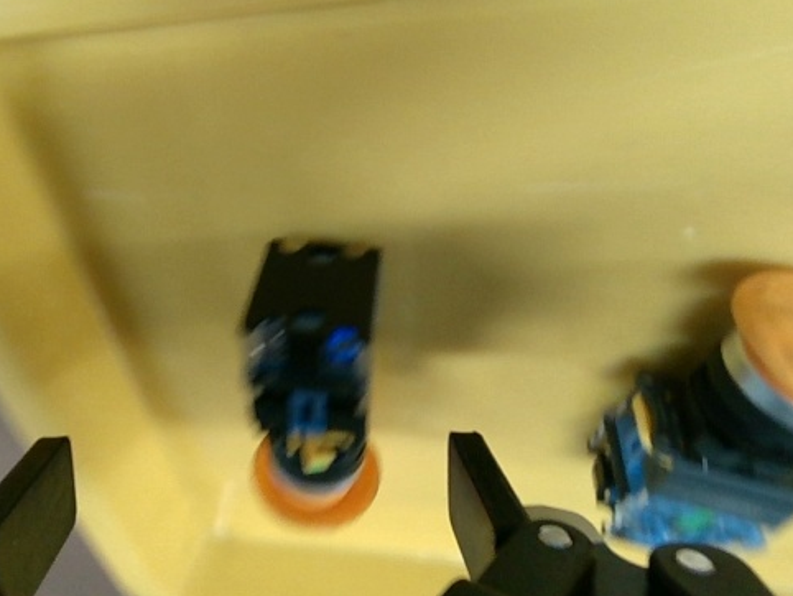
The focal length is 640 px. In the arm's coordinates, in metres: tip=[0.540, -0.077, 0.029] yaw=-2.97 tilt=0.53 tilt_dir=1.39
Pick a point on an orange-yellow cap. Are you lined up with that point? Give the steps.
Orange-yellow cap: at (313, 504)
Where the gripper would land: (261, 445)
Gap right in the image ≈ 0.014 m
Gap up in the image ≈ -0.022 m
Image right, in the arm's axes = (cos(yaw), sin(yaw)) = (cos(-2.97), sin(-2.97)) = (-0.985, -0.171)
Image up, in the arm's axes = (-sin(yaw), cos(yaw)) = (0.171, -0.985)
Move = gap right × image right + gap up × image up = 0.014 × (-0.985, -0.171) + (-0.022) × (0.171, -0.985) = (-0.018, 0.019) m
Target = tip + move = (0.540, -0.077) + (-0.018, 0.019) = (0.522, -0.058) m
Length of the move = √((-0.018)² + 0.019²) = 0.026 m
Lined up (within 0.02 m)? 0.026 ≥ 0.02, so no
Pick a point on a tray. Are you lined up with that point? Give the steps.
Tray: at (104, 112)
Where the gripper would land: (261, 445)
Gap right in the image ≈ -0.044 m
Gap up in the image ≈ 0.076 m
Image right, in the arm's axes = (cos(yaw), sin(yaw)) = (cos(-2.97), sin(-2.97)) = (-0.985, -0.171)
Image up, in the arm's axes = (-sin(yaw), cos(yaw)) = (0.171, -0.985)
Move = gap right × image right + gap up × image up = -0.044 × (-0.985, -0.171) + 0.076 × (0.171, -0.985) = (0.056, -0.067) m
Target = tip + move = (0.540, -0.077) + (0.056, -0.067) = (0.596, -0.144) m
Length of the move = √(0.056² + (-0.067)²) = 0.087 m
Lined up (within 0.02 m)? 0.087 ≥ 0.02, so no
